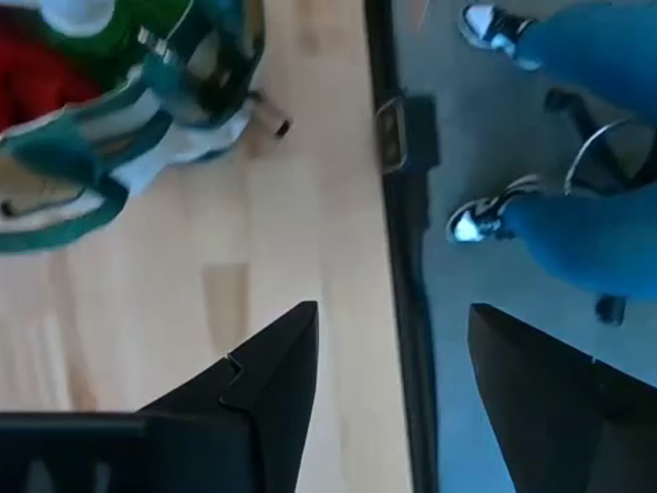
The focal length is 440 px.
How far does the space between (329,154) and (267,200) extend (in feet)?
0.181

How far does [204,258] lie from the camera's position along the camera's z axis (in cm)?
31.0

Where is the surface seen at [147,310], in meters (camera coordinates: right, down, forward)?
(-0.122, 0.043, 0.306)

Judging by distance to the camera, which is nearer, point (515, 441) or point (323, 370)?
point (515, 441)

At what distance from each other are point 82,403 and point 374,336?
8.02 inches

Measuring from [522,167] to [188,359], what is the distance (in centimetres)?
120.4

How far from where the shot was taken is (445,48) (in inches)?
48.90

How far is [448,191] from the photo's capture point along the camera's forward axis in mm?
1247

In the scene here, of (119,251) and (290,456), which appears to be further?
(119,251)

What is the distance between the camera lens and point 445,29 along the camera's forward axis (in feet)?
4.073

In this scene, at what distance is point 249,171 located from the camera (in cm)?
31.2

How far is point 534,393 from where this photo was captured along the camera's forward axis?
0.237ft

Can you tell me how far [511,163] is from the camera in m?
1.264

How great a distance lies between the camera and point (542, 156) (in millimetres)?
1271

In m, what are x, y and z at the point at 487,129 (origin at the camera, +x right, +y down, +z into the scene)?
(0.461, -0.338, 1.255)

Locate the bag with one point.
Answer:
(89, 123)

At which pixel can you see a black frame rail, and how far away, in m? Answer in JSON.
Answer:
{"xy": [390, 206], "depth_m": 0.327}

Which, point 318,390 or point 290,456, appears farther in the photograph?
point 318,390

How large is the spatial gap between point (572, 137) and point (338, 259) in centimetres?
124.2
